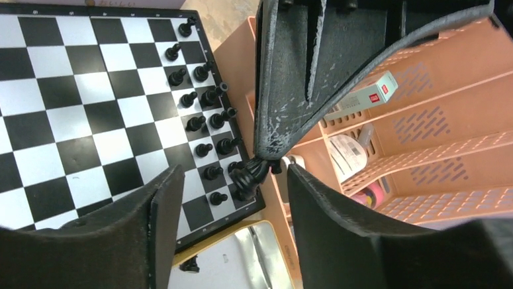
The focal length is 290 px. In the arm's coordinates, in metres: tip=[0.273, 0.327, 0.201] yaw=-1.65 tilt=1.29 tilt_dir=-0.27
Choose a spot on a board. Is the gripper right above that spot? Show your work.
Board: at (70, 115)
Going straight down, the gripper lands at: (235, 169)
Offset right in the image ≈ -0.076 m
Offset up in the image ≈ 0.076 m
Image right, in the arm's axes = (cos(yaw), sin(yaw)) = (cos(-1.65), sin(-1.65)) = (-0.079, -0.997)
Image up, in the arm's axes = (-sin(yaw), cos(yaw)) = (0.997, -0.079)
Move = offset right × image right + offset up × image up = -0.076 × (-0.079, -0.997) + 0.076 × (0.997, -0.079) = (0.082, 0.070) m
Target = tip + move = (0.273, 0.327) + (0.082, 0.070) = (0.355, 0.397) m
Length of the move = √(0.082² + 0.070²) = 0.108 m
Lined up (within 0.02 m)? 0.108 ≥ 0.02, so no
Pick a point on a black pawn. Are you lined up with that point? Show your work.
Black pawn: at (218, 197)
Going straight down, the gripper lands at: (235, 169)
Offset right in the image ≈ 0.082 m (as if seen from straight overhead; perspective puts the point's pixel left of the landing spot)
Offset up in the image ≈ 0.011 m (as if seen from straight overhead; perspective puts the point's pixel below the landing spot)
Image right, in the arm's axes = (cos(yaw), sin(yaw)) = (cos(-1.65), sin(-1.65)) = (-0.079, -0.997)
Image up, in the arm's axes = (-sin(yaw), cos(yaw)) = (0.997, -0.079)
Move = offset right × image right + offset up × image up = 0.082 × (-0.079, -0.997) + 0.011 × (0.997, -0.079) = (0.004, -0.083) m
Target = tip + move = (0.273, 0.327) + (0.004, -0.083) = (0.277, 0.244) m
Length of the move = √(0.004² + (-0.083)²) = 0.083 m
Lined up (within 0.02 m)? 0.083 ≥ 0.02, so no
